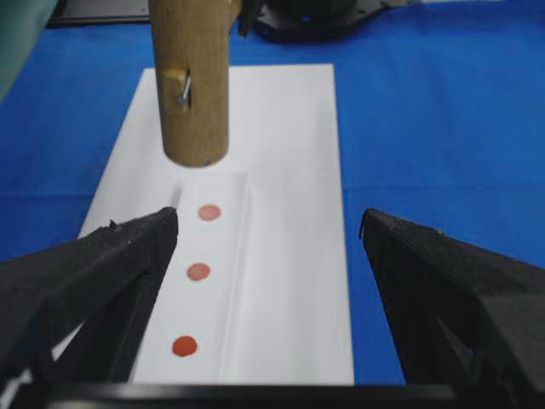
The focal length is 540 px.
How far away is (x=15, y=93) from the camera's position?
624 mm

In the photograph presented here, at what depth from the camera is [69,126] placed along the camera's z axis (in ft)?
1.88

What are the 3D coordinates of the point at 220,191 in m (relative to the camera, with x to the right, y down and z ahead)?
(-0.036, -0.009, 0.455)

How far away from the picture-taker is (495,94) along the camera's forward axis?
57.2 centimetres

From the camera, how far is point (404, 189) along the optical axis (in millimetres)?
479

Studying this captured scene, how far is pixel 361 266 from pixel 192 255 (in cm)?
13.0

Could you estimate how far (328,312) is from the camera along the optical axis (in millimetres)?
386

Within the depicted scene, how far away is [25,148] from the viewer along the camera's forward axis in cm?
54.9

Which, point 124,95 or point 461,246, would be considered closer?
point 461,246

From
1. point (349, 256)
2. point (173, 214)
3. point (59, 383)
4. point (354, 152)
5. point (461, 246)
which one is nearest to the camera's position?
point (59, 383)

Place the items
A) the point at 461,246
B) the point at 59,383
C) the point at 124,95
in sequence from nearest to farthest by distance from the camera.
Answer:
the point at 59,383 < the point at 461,246 < the point at 124,95

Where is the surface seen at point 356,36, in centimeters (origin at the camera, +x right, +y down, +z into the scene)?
(11.5, -20.5, 67.1)

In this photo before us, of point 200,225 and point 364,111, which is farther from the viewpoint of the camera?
point 364,111

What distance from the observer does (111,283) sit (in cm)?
11.7

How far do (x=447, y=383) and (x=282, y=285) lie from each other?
287mm

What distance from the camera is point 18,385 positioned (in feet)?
0.28

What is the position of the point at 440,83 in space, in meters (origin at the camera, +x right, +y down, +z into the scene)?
(0.193, -0.130, 0.592)

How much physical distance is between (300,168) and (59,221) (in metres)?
0.22

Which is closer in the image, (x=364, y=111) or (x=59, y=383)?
(x=59, y=383)

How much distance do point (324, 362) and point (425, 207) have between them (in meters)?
0.17

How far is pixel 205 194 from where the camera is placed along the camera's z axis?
452 mm

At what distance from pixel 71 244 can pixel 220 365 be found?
0.24m

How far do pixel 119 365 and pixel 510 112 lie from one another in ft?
1.72
